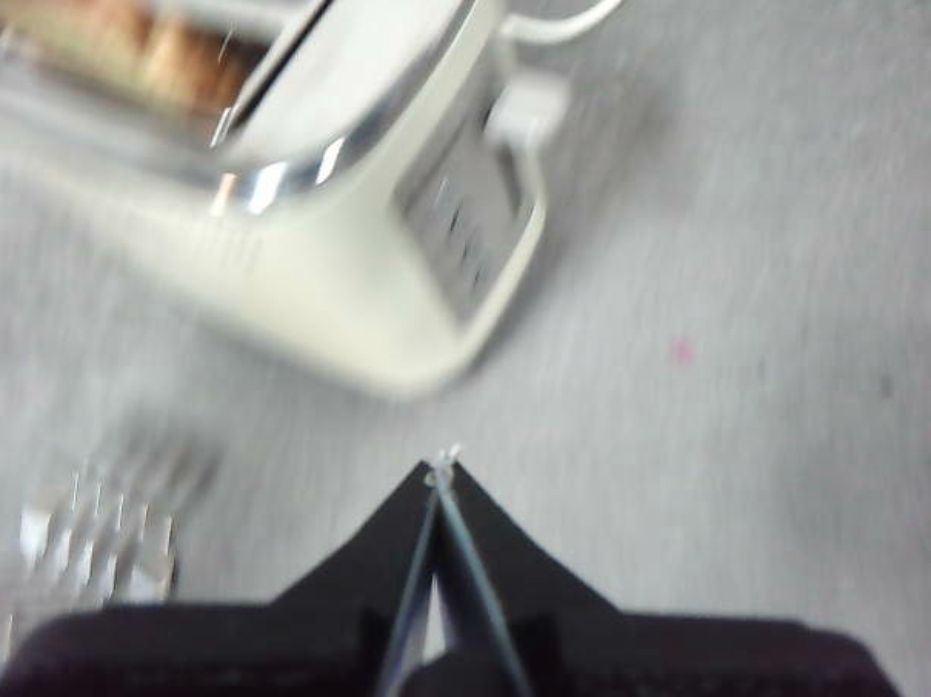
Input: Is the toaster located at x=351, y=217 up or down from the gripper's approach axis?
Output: up
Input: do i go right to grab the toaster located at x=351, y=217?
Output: no
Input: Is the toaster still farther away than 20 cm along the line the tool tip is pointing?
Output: no
